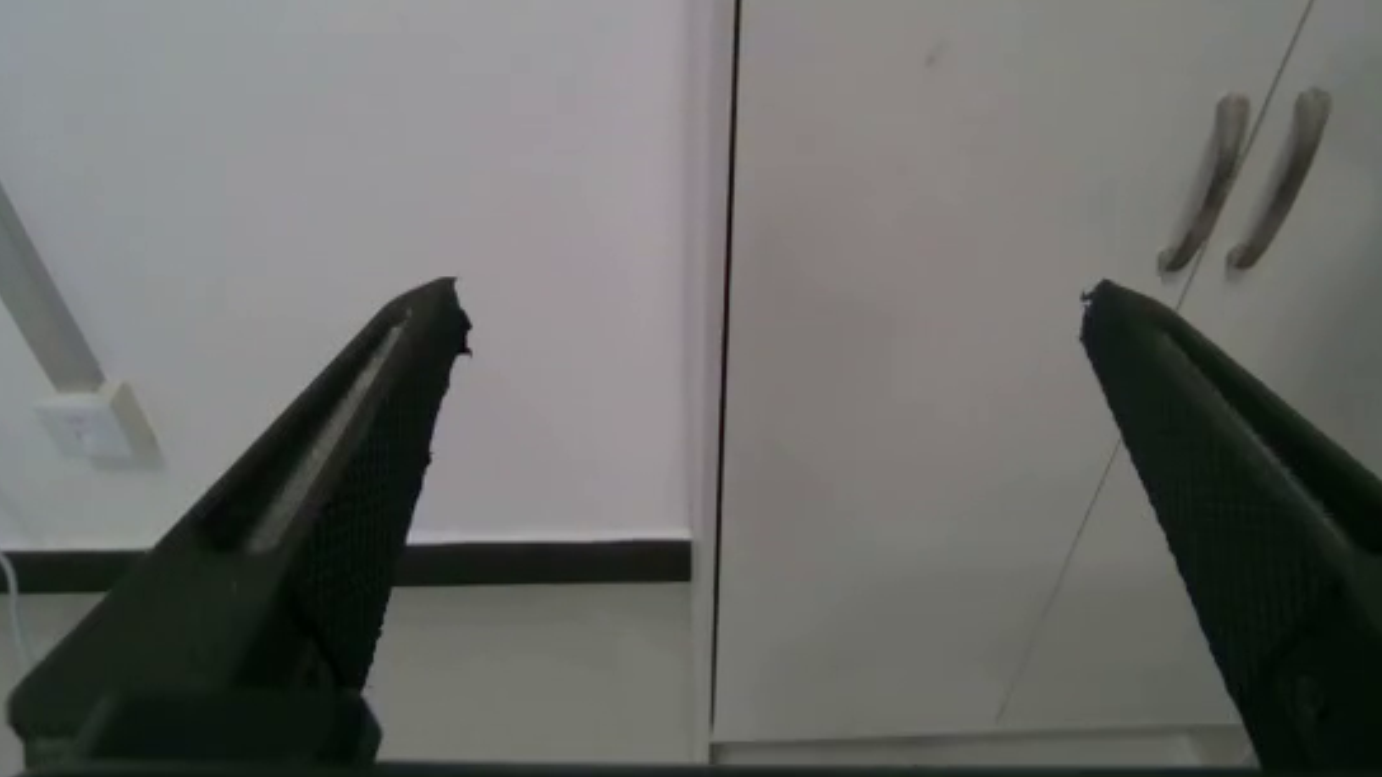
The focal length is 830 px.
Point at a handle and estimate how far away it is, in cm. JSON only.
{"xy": [1314, 100], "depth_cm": 41.7}
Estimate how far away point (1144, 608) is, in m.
0.693
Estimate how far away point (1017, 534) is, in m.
0.619
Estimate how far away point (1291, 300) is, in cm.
49.9
